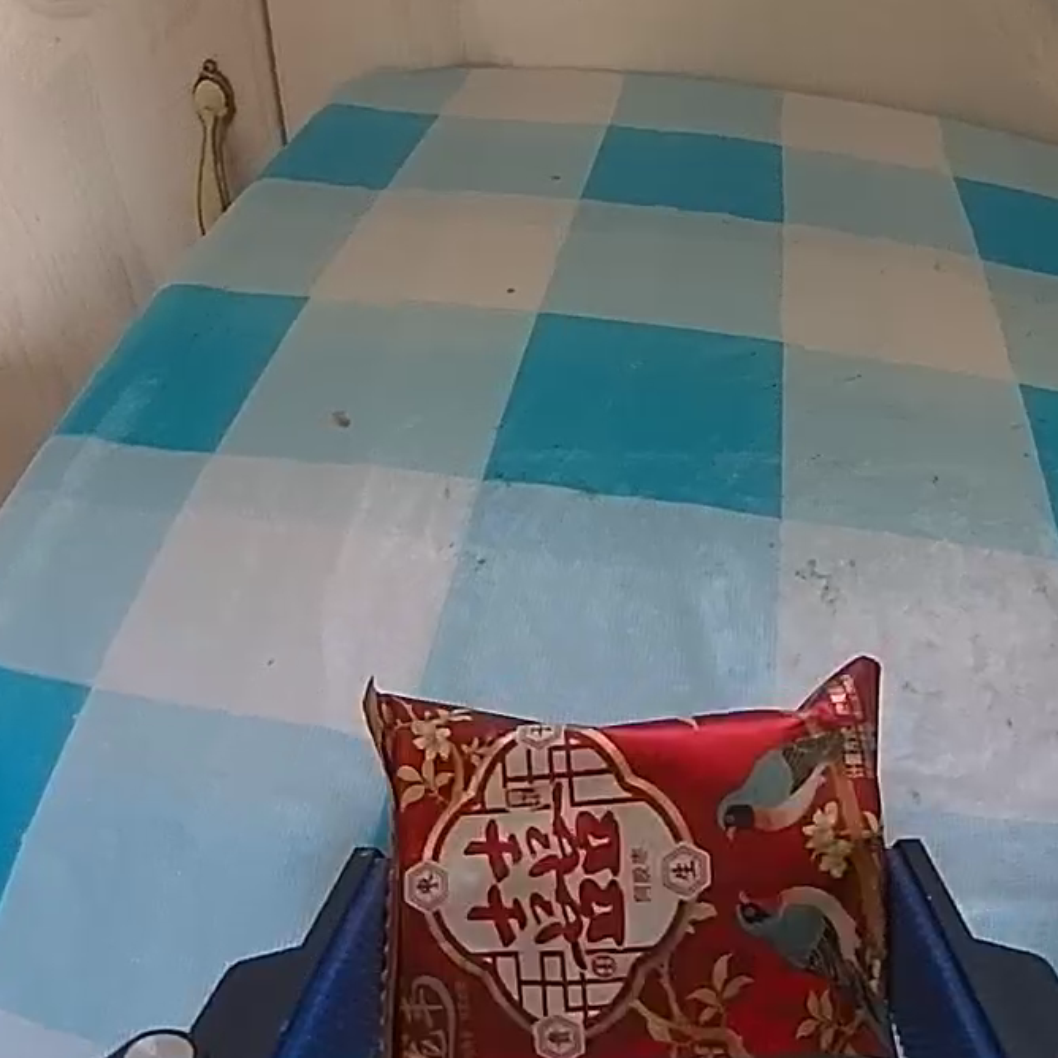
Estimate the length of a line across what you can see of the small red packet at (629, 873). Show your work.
Real size ≈ 5.9 cm
Edge pixels: (393, 887), (882, 859)
Size in the image = √((882 − 393)² + (887 − 859)²) = 490 px
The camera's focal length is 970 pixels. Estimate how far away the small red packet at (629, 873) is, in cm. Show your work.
Distance from the camera = focal length × real size / size in the image = 970 × 5.9 / 490 = 11.7 cm
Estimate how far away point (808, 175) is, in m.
0.27
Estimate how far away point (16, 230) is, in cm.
37.0
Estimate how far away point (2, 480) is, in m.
0.52
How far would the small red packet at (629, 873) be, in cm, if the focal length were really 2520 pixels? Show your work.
Distance from the camera = focal length × real size / size in the image = 2520 × 5.9 / 490 = 30.3 cm
